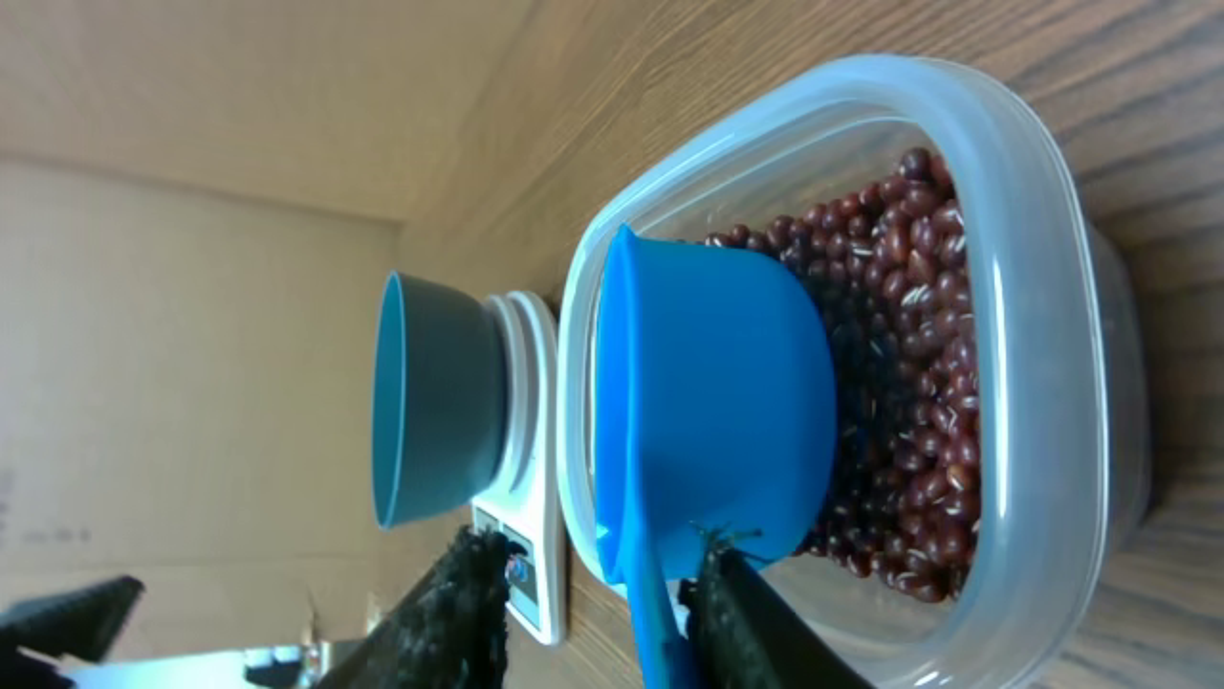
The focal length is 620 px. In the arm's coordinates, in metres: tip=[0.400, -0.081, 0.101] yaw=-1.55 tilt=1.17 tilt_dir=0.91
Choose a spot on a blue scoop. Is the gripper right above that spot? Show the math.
Blue scoop: at (716, 404)
Going straight down, the gripper lands at: (912, 541)
Error right in the image ~ 0.003 m
Error up in the image ~ 0.026 m
Image right, in the arm's axes = (cos(yaw), sin(yaw)) = (cos(-1.55), sin(-1.55)) = (0.021, -1.000)
Image up, in the arm's axes = (-sin(yaw), cos(yaw)) = (1.000, 0.021)
Move = error right * image right + error up * image up = 0.003 * (0.021, -1.000) + 0.026 * (1.000, 0.021) = (0.026, -0.002) m
Goal = tip + move = (0.400, -0.081) + (0.026, -0.002) = (0.426, -0.083) m
Length of the move = sqrt(0.026**2 + (-0.002)**2) = 0.026 m
Lined up (within 0.02 m)? 0.026 >= 0.02, so no
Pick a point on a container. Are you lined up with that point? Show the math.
Container: at (813, 142)
Going straight down, the gripper lands at: (912, 541)
Error right in the image ~ 0.004 m
Error up in the image ~ 0.082 m
Image right, in the arm's axes = (cos(yaw), sin(yaw)) = (cos(-1.55), sin(-1.55)) = (0.021, -1.000)
Image up, in the arm's axes = (-sin(yaw), cos(yaw)) = (1.000, 0.021)
Move = error right * image right + error up * image up = 0.004 * (0.021, -1.000) + 0.082 * (1.000, 0.021) = (0.082, -0.002) m
Goal = tip + move = (0.400, -0.081) + (0.082, -0.002) = (0.482, -0.083) m
Length of the move = sqrt(0.082**2 + (-0.002)**2) = 0.082 m
Lined up (within 0.02 m)? 0.082 >= 0.02, so no
